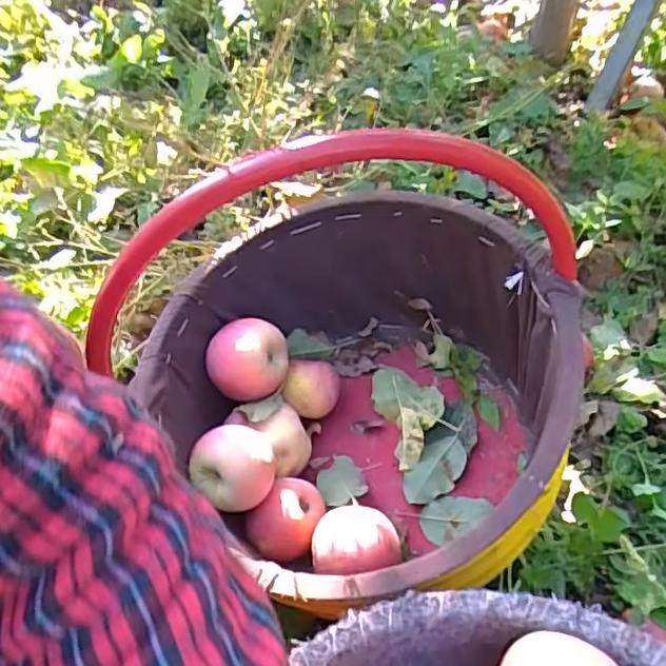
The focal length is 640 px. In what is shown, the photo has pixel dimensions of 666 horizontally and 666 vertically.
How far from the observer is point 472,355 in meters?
0.70

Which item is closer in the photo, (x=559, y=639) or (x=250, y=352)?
(x=559, y=639)

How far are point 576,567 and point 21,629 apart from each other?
521 millimetres

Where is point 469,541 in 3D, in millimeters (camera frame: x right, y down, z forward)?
(88, 135, 414)

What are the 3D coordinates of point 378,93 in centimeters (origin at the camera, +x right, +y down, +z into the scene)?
(8.7, -45.7, 121.6)

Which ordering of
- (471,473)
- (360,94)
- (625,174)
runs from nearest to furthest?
(471,473)
(625,174)
(360,94)

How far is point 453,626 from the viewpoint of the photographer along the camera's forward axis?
39.9 centimetres

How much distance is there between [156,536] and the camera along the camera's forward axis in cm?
22.5

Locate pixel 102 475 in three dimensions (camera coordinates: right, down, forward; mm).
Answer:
(-78, 49, 217)

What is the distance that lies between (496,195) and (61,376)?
2.958 feet

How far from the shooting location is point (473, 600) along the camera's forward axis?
1.305 feet

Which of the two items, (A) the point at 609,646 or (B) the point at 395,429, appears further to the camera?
(B) the point at 395,429

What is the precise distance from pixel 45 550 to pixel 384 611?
0.25 metres

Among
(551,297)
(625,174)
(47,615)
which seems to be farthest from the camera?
(625,174)

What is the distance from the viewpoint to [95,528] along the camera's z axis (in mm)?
208

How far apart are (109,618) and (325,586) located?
0.23 m

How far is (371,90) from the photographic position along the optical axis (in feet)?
3.97

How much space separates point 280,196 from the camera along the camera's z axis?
740 mm

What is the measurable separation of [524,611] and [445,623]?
0.160ft

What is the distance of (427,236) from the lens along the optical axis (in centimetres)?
65.0

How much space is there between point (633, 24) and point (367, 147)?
1.18 metres

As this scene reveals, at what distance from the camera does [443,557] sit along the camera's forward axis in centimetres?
41.2
